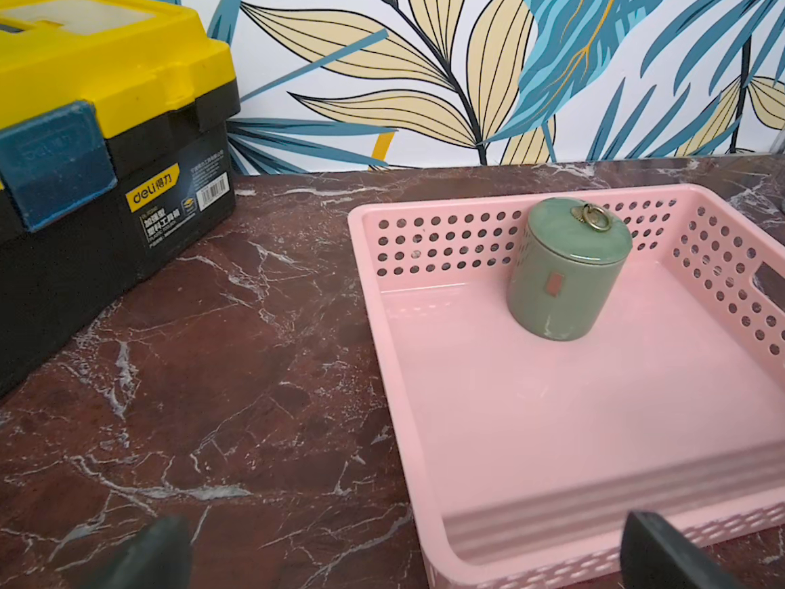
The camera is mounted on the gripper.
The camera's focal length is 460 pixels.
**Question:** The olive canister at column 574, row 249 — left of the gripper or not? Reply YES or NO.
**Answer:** NO

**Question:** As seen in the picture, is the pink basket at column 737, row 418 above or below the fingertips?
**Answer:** In the picture, the pink basket at column 737, row 418 is above the fingertips.

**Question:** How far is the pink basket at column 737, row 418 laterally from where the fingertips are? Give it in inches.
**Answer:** Just about 9.8 inches right.

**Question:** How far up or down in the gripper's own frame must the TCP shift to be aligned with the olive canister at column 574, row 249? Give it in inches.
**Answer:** You'd move 1.9 inches down.

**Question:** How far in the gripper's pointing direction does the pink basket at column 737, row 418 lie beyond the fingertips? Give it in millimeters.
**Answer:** About 196 millimeters, forward only.

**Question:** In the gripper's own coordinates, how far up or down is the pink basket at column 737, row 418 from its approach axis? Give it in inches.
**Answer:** Shift 6.2 inches down.

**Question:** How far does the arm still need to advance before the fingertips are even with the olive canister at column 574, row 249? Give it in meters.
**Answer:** 0.243 meters from the fingertips.

